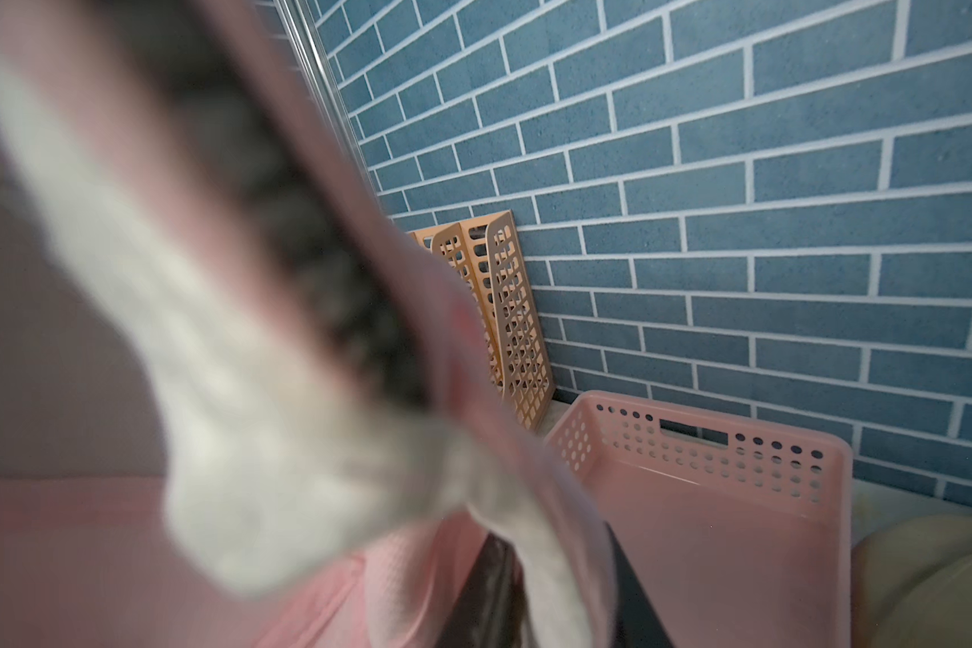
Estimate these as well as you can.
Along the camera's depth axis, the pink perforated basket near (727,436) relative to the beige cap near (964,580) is farther.
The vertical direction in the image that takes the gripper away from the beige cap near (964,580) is up.
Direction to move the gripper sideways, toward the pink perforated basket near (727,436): right.
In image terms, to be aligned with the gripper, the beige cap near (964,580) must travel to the left.
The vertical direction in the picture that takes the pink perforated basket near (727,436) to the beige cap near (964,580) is down.
